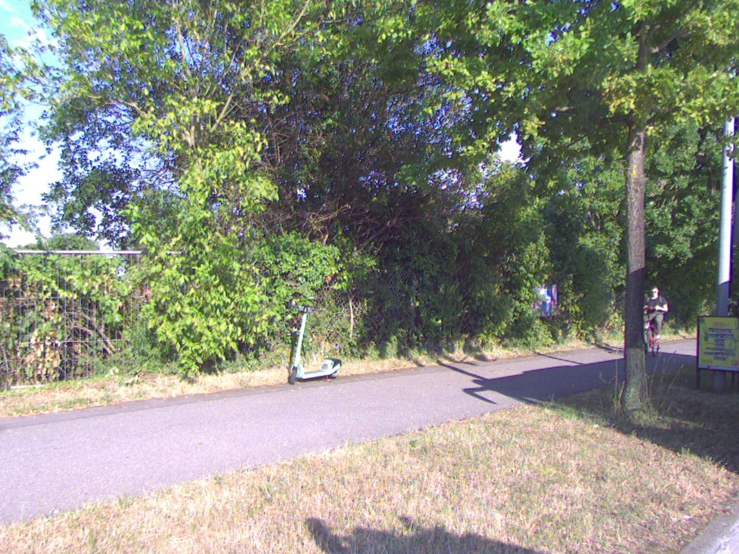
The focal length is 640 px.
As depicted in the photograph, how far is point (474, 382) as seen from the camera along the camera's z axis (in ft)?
35.0

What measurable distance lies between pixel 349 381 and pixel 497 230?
687 cm

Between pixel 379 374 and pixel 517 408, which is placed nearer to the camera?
pixel 517 408

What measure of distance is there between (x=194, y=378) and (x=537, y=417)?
4505 mm

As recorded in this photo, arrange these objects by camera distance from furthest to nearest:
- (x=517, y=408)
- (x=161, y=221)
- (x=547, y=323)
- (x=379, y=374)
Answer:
(x=547, y=323) > (x=379, y=374) > (x=161, y=221) > (x=517, y=408)

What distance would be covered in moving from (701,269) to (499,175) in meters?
21.1

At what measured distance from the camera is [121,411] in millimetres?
6737

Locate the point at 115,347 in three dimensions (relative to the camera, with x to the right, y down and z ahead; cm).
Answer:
(-373, 99, 896)

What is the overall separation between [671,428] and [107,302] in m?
6.99

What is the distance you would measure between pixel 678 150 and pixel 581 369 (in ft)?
15.7

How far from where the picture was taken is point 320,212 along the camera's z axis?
11935 millimetres

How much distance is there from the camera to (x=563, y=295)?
20047 mm

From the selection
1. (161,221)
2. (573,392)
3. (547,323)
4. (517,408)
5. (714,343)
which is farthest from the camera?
(547,323)

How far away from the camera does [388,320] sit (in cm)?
1292

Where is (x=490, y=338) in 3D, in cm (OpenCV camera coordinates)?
(280, 142, 1563)

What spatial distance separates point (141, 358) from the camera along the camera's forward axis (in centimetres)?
881

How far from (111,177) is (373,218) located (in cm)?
477

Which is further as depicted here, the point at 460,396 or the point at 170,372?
the point at 460,396

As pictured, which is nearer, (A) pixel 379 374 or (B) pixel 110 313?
(B) pixel 110 313

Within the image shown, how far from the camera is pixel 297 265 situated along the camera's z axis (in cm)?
1082

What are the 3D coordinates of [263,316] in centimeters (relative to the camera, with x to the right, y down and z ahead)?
(-152, 54, 903)

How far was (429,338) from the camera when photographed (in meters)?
14.1

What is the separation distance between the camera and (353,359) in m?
11.7
